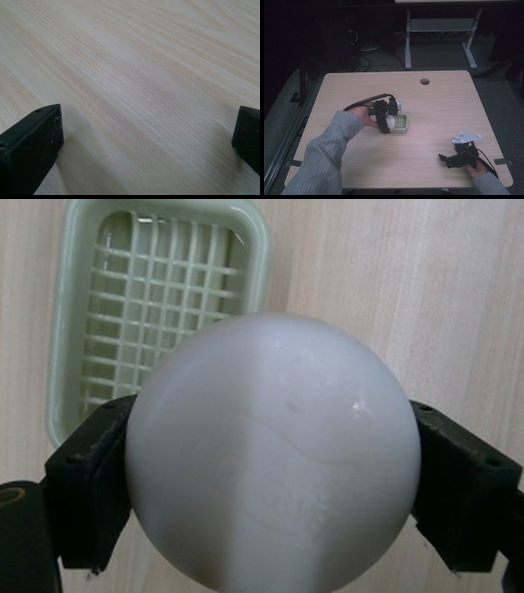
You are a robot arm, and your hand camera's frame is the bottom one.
- Please identify which of the table near (459,298) and the pale green tray near (69,323) is nearest the camera.
A: the table
B: the pale green tray
- B
- Please identify which of the white ball near (272,452) and the spot at (116,249) is nearest the camera.
A: the spot at (116,249)
B: the white ball near (272,452)
- B
- Please identify which of the spot at (67,229) and the spot at (313,283) is nearest the camera.
A: the spot at (313,283)
B: the spot at (67,229)
- B
- Please identify which of the spot at (189,291) and the spot at (364,505) is nearest the camera.
A: the spot at (364,505)
B: the spot at (189,291)
- A
- Please identify which of the spot at (357,478) and the spot at (484,236) is nearest the camera.
A: the spot at (357,478)
B: the spot at (484,236)
- A
- How far is the white ball near (272,452) to the spot at (357,478)? No need to be exact.
- 2 cm.
